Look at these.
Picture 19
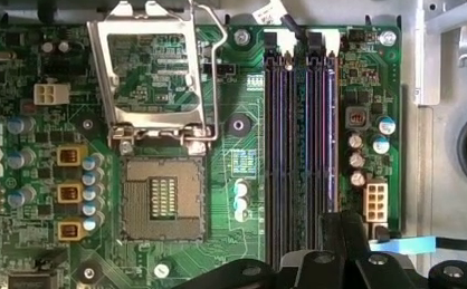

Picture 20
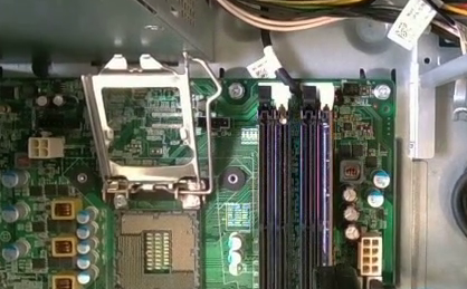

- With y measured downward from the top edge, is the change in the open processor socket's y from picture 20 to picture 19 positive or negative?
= negative
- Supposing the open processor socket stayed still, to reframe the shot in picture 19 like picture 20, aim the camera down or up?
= up
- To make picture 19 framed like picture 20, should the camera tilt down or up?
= up
